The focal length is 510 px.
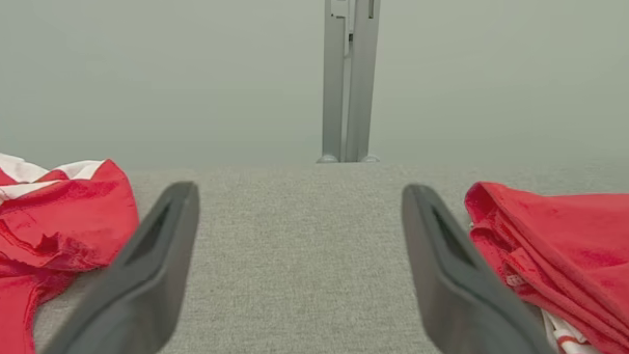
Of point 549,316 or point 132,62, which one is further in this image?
point 132,62

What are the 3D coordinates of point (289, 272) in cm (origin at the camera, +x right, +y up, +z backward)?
(-1.7, -6.4, -34.1)

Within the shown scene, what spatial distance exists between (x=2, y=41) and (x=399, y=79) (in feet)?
1.978

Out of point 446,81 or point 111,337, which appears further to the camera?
point 446,81

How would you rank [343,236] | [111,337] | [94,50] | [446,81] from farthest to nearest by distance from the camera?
[446,81] → [94,50] → [343,236] → [111,337]

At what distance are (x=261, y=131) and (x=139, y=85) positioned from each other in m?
0.204

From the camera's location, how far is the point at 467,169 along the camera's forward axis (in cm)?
51.8

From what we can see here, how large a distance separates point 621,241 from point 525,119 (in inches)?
23.63

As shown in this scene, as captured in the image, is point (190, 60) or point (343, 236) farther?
point (190, 60)

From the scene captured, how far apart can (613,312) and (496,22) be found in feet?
2.092

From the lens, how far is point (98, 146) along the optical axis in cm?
80.1

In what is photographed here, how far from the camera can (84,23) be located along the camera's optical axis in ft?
2.366

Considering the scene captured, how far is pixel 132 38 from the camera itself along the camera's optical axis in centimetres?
74.1

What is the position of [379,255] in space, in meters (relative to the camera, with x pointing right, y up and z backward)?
(0.045, -0.055, -0.360)

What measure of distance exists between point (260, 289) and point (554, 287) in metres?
0.174

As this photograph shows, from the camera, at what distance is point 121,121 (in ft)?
2.601

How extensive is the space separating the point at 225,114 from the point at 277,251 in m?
0.491

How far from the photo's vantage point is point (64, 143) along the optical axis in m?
0.794

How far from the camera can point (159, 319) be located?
0.267 feet

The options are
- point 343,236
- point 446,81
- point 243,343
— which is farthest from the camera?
point 446,81

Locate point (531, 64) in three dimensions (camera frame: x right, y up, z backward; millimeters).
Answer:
(352, 182, -840)

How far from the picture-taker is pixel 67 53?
2.413 ft

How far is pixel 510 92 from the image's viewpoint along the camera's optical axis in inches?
33.76
